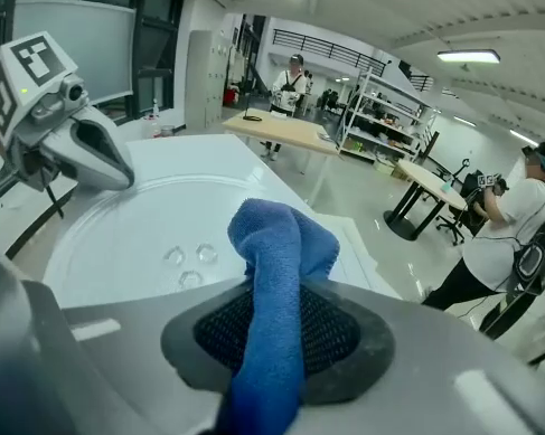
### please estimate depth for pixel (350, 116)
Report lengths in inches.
121.8in

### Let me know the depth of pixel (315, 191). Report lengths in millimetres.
1581mm

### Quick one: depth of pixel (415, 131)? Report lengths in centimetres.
280.4cm

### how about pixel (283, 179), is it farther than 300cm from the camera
nope

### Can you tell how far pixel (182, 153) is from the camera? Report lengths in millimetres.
262mm

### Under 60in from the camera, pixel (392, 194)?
nope

